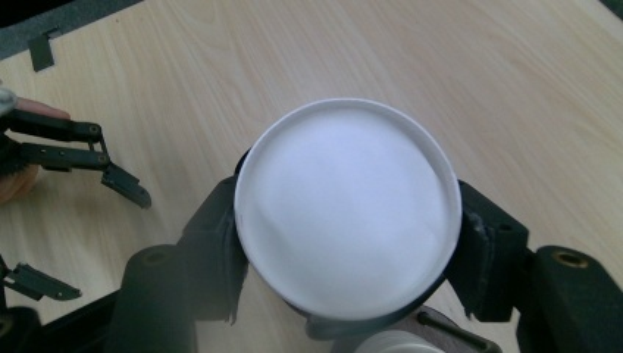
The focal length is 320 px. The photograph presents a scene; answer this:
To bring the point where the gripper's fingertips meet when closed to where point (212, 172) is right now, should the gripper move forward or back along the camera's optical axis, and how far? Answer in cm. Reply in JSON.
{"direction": "forward", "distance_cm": 16.8}

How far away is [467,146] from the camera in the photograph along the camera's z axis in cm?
27.1

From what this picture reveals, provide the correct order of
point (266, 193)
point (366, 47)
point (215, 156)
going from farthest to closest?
point (366, 47), point (215, 156), point (266, 193)

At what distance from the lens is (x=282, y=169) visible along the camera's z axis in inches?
3.19

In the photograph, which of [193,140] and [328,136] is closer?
[328,136]

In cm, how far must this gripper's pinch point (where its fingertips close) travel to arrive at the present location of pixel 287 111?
19.7

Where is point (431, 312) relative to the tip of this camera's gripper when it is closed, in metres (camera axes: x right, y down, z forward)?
(0.076, 0.090, 0.112)

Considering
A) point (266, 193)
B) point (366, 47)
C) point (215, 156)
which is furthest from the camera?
point (366, 47)

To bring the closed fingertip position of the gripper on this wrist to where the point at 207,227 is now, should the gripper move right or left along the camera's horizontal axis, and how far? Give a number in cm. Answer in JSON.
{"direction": "left", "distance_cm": 3.2}

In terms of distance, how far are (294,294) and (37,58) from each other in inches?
16.46

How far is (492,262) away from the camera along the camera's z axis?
7.1cm

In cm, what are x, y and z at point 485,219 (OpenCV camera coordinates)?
(4.1, 1.0, 7.5)

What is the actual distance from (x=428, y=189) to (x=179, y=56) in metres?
0.320

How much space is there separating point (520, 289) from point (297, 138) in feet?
0.204

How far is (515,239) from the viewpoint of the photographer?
0.070 metres

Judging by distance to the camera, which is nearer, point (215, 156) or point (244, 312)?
point (244, 312)

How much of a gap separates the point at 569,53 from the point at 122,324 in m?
0.387

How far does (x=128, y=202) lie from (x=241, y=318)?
5.59 inches

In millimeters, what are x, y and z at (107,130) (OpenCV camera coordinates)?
(-194, -44, 303)

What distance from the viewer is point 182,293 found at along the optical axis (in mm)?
56

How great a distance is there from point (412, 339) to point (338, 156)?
17.2 centimetres

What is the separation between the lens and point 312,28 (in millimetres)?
324

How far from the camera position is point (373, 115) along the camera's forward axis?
8.4 cm

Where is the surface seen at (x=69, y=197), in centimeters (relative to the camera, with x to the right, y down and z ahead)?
(-21.5, 1.9, 28.3)

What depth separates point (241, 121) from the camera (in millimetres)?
295

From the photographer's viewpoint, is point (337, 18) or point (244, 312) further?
point (337, 18)

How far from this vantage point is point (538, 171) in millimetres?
260
